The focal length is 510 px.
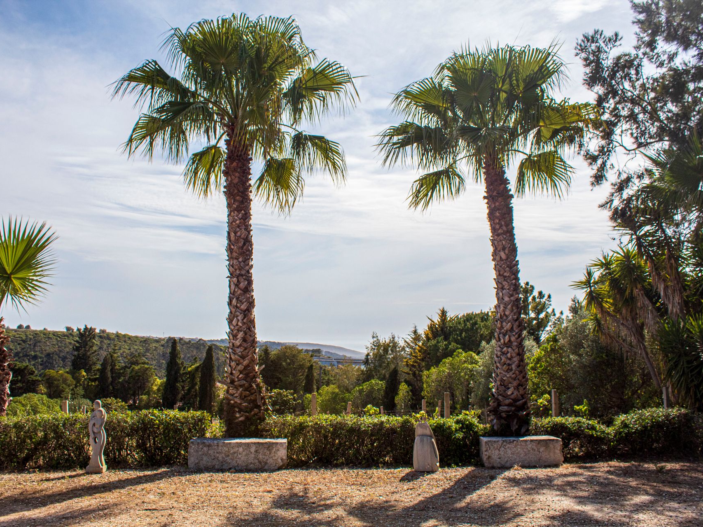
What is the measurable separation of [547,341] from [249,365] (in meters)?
14.7

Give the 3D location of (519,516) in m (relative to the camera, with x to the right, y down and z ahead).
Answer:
(1.70, 2.58, 5.29)

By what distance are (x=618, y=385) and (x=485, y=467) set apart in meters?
11.7

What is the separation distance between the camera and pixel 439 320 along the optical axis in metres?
43.8

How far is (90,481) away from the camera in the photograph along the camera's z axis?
720 cm

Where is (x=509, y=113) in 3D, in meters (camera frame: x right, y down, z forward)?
(2.86, -2.74, 9.44)

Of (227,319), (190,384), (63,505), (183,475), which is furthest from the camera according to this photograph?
(190,384)

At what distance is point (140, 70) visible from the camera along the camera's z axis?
8941mm

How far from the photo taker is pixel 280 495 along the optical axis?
20.7ft

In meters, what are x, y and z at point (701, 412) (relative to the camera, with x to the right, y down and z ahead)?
(7.39, 3.15, 11.10)

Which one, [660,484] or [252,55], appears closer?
[660,484]

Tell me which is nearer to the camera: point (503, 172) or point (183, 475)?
point (183, 475)

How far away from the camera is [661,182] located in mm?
10498

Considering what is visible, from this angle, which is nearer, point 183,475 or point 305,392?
point 183,475

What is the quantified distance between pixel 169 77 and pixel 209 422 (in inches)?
245

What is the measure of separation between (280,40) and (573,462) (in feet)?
29.2

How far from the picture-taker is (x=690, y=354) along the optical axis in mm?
11317

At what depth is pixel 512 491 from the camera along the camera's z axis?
6439 millimetres

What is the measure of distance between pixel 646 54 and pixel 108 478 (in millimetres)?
15530

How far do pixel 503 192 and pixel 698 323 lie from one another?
587cm

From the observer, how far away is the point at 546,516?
5253mm

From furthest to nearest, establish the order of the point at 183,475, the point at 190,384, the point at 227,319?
the point at 190,384 → the point at 227,319 → the point at 183,475

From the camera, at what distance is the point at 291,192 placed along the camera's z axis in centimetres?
1087
